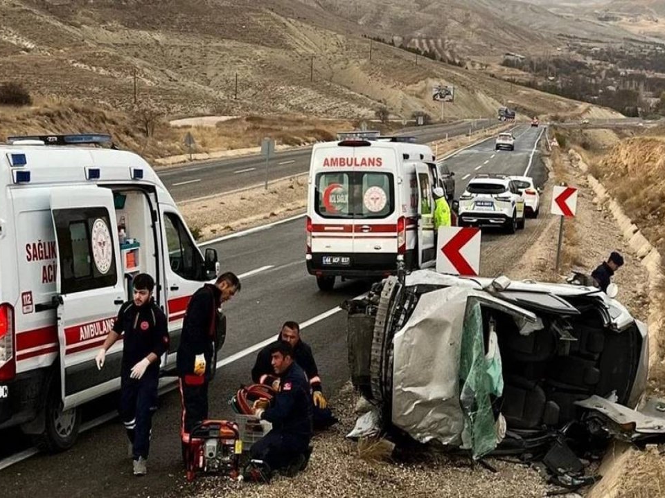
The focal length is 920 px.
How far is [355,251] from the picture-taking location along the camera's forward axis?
15643mm

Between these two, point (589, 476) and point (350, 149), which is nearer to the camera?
point (589, 476)

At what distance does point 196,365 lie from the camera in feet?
24.7

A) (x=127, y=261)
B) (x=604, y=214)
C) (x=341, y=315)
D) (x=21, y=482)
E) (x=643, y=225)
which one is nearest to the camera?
(x=21, y=482)

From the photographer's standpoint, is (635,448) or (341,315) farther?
(341,315)

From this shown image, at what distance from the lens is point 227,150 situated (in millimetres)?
61004

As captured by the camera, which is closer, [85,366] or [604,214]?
[85,366]

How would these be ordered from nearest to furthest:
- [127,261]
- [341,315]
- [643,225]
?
[127,261] → [341,315] → [643,225]

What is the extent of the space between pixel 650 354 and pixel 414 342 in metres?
4.54

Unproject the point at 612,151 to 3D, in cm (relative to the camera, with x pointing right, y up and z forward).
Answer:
(1596, 556, 5281)

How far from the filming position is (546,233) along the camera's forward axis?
26.3 m

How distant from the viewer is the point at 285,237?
2445cm

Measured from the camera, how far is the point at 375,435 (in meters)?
8.25

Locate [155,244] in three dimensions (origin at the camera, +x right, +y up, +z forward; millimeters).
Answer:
(-1780, 45, 9210)

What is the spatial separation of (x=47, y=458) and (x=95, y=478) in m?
0.62

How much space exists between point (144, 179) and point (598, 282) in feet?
19.6

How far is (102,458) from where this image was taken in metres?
7.88

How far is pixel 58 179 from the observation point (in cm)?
784

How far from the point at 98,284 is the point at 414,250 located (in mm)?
8702

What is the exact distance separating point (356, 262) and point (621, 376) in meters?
7.43

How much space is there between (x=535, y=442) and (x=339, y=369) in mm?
3360

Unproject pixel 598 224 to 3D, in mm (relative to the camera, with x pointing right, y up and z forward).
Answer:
(8254, 762, 28645)

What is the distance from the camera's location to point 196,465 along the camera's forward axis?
7.44m
